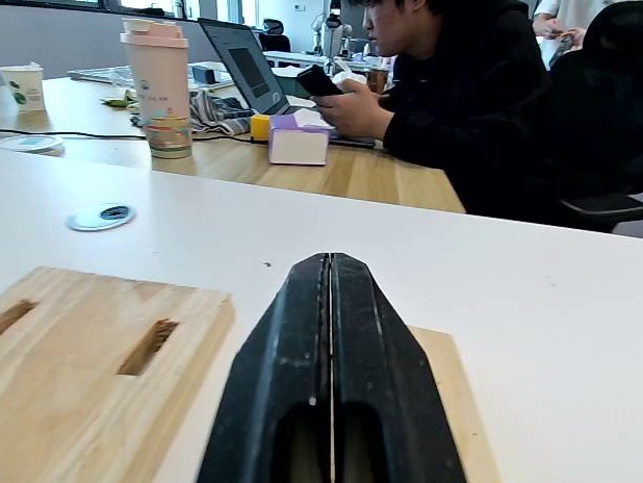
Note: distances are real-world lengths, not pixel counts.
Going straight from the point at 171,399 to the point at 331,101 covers 25.7 inches.
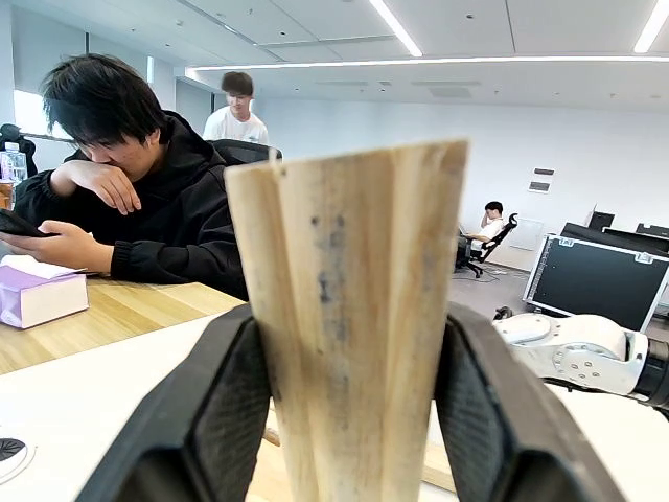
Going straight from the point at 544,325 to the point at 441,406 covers 11.3 inches.
